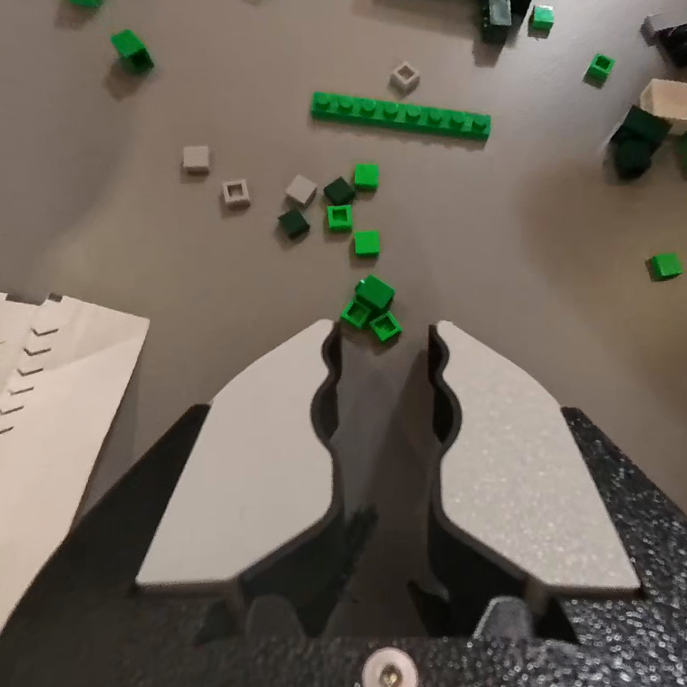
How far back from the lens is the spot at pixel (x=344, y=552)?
13.1 centimetres.
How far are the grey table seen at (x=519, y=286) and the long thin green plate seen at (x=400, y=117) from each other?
7.4 centimetres.
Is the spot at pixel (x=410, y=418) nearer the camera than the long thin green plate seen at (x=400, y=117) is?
Yes.
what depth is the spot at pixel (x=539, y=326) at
14.7 centimetres.
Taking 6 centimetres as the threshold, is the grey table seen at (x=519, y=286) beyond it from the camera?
Yes.
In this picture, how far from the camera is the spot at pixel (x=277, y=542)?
6.8 centimetres.
